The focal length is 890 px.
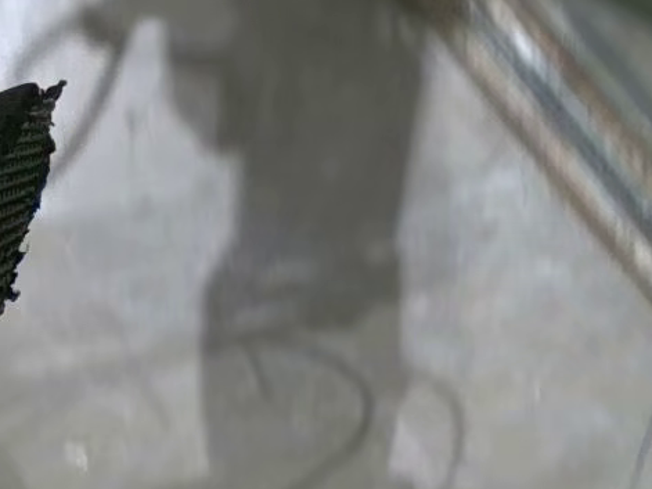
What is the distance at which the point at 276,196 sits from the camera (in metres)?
0.424

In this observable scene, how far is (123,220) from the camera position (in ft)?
1.355

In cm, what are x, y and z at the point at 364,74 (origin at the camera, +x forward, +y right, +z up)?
(40.5, 1.7, 7.9)

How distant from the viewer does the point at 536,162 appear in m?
0.443

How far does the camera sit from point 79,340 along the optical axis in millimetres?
436

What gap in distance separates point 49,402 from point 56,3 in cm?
20.0

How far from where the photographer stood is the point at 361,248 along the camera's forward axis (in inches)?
17.59

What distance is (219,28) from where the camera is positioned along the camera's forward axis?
38.1 cm

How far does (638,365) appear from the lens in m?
0.520

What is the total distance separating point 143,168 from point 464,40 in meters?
0.158

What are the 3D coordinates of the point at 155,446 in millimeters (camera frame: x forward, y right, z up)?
(471, -90, -105)

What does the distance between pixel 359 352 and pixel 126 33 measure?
8.06 inches

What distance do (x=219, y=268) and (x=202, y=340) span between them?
4.0 cm

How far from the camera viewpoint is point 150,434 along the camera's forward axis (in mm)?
467

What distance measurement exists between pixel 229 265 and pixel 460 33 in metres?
0.155

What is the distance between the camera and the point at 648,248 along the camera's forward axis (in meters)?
0.456

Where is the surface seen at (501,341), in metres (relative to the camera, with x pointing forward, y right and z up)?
(0.492, 0.095, -0.052)

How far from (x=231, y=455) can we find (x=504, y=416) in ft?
0.509
